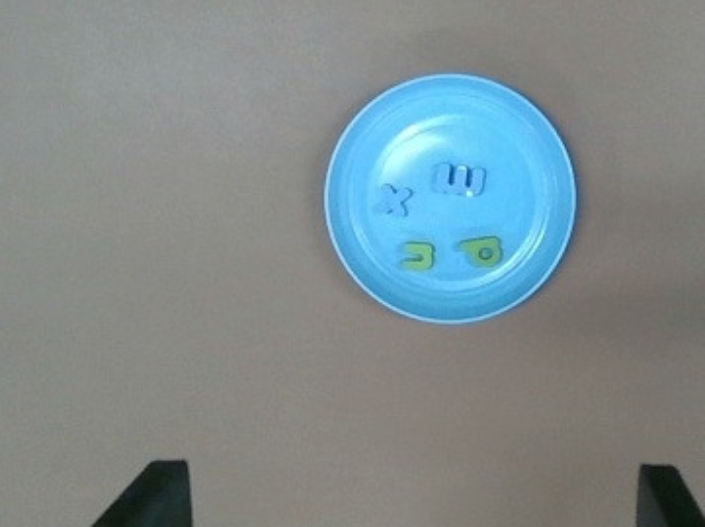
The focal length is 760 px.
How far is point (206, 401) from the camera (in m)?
0.647
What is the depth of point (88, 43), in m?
0.609
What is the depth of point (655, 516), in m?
0.137
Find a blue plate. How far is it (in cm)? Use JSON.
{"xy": [368, 260], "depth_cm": 62.2}
